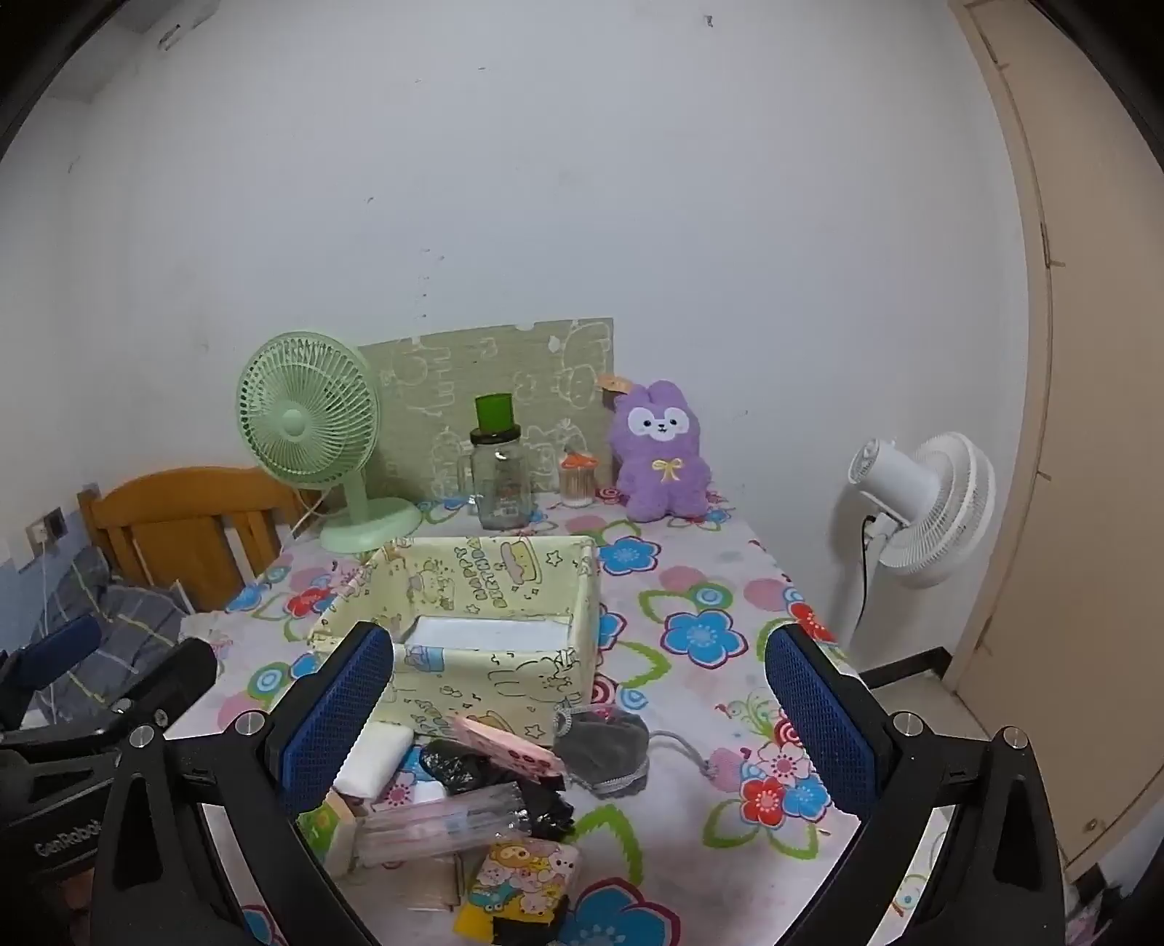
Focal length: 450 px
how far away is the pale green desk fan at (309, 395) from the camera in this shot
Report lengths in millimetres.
449
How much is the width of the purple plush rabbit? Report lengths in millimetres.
113
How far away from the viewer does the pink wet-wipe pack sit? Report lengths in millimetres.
220
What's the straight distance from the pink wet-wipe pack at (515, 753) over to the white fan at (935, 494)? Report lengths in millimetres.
728
